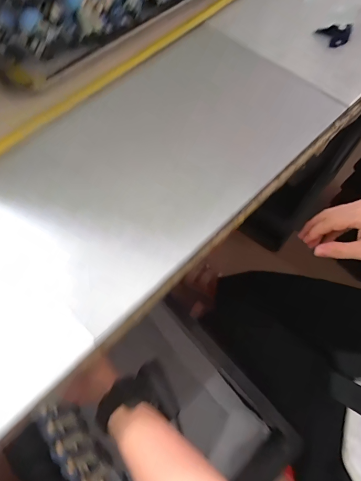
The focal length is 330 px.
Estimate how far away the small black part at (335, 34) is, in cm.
45.1
